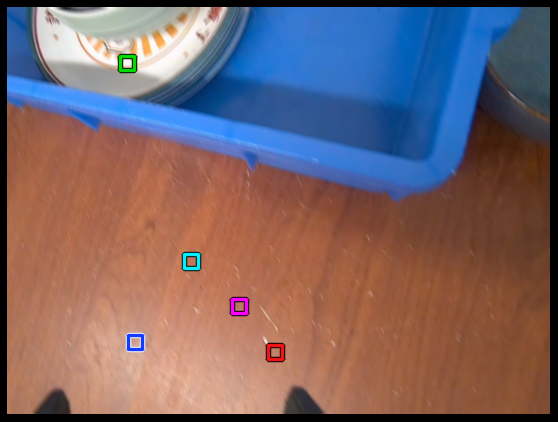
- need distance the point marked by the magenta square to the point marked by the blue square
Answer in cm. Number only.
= 9.5
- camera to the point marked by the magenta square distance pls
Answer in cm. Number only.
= 29.2
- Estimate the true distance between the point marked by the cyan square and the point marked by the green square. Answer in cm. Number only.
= 16.8
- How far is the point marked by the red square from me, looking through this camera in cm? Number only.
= 28.5
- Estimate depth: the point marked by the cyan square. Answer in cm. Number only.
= 29.9
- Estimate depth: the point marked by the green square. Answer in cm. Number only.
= 28.8
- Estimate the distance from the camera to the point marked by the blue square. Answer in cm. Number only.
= 29.3
